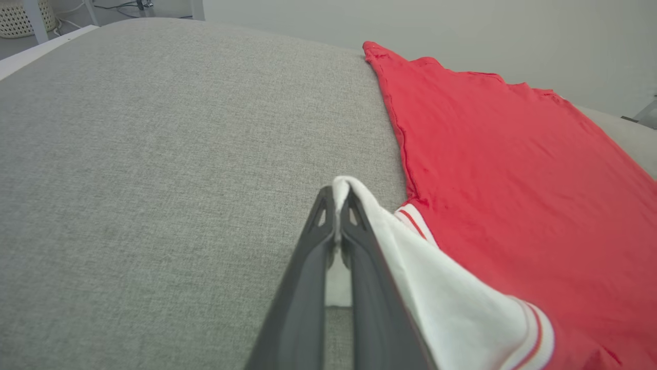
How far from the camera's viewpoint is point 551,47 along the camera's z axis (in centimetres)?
54.8

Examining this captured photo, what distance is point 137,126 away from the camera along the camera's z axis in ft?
0.616

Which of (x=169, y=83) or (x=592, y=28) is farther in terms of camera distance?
(x=592, y=28)

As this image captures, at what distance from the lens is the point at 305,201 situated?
17.0 centimetres

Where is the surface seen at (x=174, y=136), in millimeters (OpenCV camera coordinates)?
(-115, -30, 186)

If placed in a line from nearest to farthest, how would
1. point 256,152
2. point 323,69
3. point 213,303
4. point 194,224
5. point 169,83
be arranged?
point 213,303, point 194,224, point 256,152, point 169,83, point 323,69

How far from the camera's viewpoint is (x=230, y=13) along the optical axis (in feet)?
1.852

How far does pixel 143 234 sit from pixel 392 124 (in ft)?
0.680

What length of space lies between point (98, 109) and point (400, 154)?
249 mm

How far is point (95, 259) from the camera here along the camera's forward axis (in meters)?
0.128

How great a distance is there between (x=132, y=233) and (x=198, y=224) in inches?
1.40

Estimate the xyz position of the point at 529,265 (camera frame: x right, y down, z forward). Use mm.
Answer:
(142, 63, 171)

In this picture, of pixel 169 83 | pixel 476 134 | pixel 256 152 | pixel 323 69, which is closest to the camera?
pixel 256 152

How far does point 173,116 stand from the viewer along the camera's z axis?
0.200 meters

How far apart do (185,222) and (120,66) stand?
203mm

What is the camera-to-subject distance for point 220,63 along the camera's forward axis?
26.1cm

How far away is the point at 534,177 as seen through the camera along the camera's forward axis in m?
0.234

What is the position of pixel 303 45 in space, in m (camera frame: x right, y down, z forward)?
(-0.032, -0.176, 0.335)

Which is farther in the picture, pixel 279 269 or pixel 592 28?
pixel 592 28

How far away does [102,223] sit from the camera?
139 millimetres

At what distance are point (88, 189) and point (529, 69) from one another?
0.825 meters

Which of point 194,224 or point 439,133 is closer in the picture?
point 194,224

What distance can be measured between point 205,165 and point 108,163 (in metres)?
0.063
